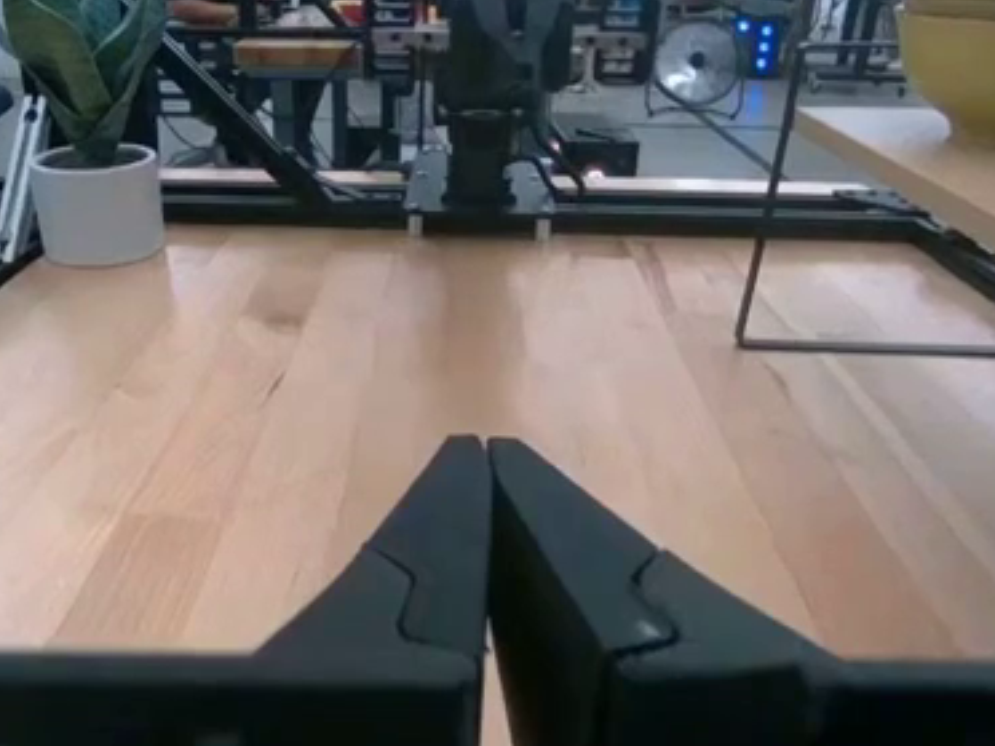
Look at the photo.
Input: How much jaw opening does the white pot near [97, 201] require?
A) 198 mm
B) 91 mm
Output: B
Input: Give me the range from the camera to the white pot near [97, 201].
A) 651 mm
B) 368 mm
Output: A
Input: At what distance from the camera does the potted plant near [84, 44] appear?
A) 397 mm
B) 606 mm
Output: B
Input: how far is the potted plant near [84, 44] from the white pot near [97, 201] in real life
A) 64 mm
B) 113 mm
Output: B
